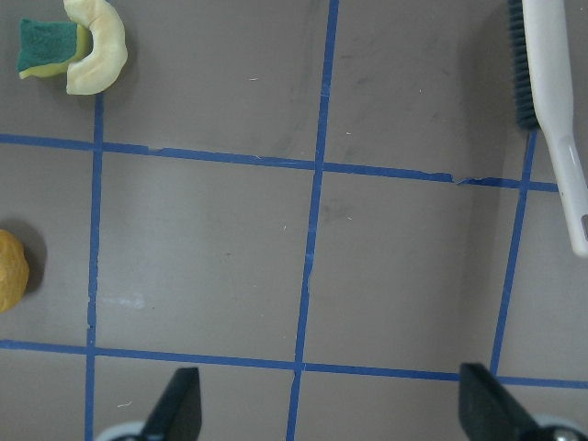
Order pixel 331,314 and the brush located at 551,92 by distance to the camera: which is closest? brush located at 551,92
